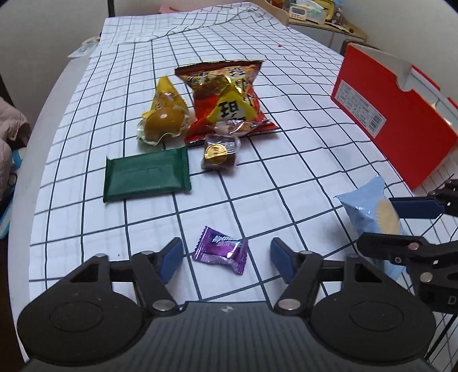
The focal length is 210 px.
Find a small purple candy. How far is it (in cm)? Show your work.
Location: (215, 247)
Opposite edges: (198, 242), (246, 257)
Size in pixels = sqrt((246 - 198)^2 + (257 - 242)^2) = 50 px
Actual size ≈ 3.9 cm
Distance from the camera = focal length * actual size / size in pixels = 210 * 3.9 / 50 = 16.4 cm
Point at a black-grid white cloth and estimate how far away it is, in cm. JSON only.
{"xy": [288, 174], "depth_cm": 21.2}
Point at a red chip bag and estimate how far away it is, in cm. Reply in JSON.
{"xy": [221, 87], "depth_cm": 20.0}
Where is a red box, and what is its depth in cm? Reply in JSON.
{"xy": [400, 107], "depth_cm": 19.2}
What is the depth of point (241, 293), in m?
0.15
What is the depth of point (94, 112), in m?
0.27
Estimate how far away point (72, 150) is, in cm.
22.1
